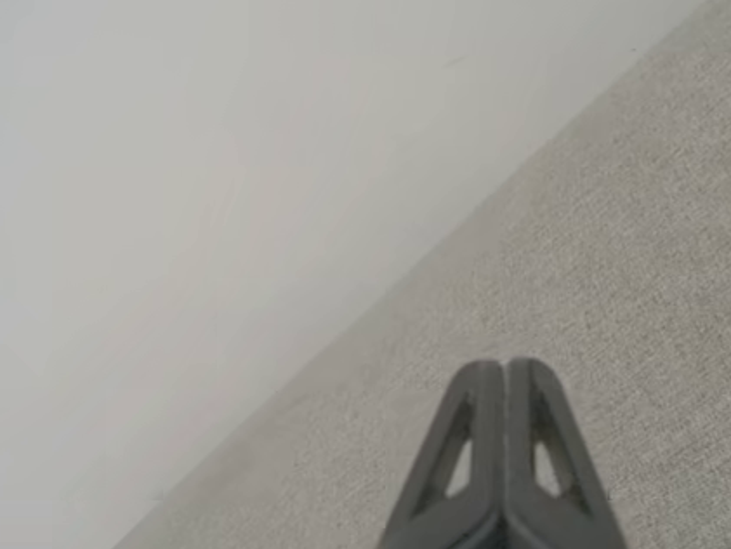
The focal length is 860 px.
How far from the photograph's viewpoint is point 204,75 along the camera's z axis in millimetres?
646

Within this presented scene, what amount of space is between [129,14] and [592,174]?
0.403 metres

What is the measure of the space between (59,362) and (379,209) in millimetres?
325

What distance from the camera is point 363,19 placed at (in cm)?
61.0

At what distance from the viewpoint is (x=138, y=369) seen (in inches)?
31.81

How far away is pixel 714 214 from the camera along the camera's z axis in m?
0.269

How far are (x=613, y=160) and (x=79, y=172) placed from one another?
479 mm

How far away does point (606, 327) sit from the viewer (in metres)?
0.282

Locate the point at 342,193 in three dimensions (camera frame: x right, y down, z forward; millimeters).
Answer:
(-15, -63, 690)

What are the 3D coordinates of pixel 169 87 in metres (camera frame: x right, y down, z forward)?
(-0.141, -0.137, 0.655)

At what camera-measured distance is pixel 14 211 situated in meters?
0.724

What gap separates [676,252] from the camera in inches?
10.80

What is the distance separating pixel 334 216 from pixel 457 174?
10.6 cm

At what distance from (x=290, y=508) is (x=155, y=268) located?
1.290ft

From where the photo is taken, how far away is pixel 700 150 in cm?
29.8

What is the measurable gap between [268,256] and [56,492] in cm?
36.2

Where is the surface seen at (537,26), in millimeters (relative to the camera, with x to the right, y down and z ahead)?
(124, -177, 598)

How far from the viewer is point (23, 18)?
2.080 feet
